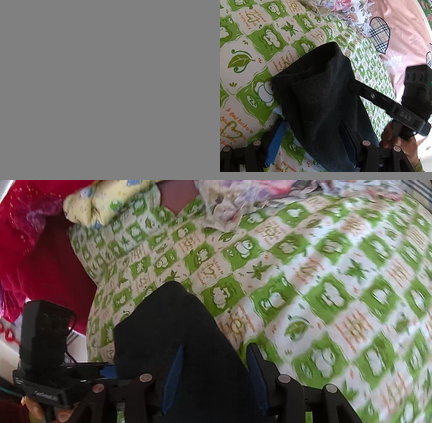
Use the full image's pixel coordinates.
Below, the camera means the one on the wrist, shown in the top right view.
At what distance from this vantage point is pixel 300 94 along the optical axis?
0.09 metres

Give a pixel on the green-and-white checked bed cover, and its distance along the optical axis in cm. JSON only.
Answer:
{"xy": [223, 43], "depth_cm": 6.4}

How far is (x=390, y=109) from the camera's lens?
0.402ft

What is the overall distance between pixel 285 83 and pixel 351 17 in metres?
0.38

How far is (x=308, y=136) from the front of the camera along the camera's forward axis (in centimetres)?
9.7

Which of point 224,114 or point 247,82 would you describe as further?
point 247,82

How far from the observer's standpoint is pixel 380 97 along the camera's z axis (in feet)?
0.46

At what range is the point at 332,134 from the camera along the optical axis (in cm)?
12.1

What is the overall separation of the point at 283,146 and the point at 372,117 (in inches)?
12.47

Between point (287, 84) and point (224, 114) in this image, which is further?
point (287, 84)

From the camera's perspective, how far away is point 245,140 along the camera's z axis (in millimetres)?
65

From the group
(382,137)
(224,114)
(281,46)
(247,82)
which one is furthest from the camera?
(382,137)

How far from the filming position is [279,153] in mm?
87

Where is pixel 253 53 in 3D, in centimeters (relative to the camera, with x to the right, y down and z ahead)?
(-7.0, -3.4, 9.0)

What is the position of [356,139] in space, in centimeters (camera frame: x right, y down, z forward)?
(2.7, 4.4, 8.3)

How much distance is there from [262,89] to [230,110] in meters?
0.04

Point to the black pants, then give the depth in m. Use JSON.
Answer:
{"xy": [323, 97], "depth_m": 0.101}

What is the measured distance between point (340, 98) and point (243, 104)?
11.2cm

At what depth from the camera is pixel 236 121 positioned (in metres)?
0.06
